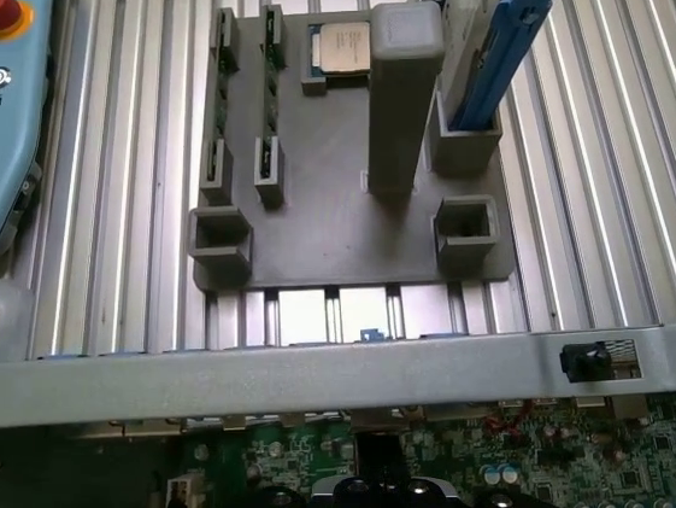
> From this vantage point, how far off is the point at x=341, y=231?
0.316 m
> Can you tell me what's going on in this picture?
A grey holder with slots carrying computer parts sits on a ribbed metal surface, with a metal bar and green circuit boards in the foreground.
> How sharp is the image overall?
Slightly soft and grainy
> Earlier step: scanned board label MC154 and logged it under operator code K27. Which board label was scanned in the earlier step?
MC154
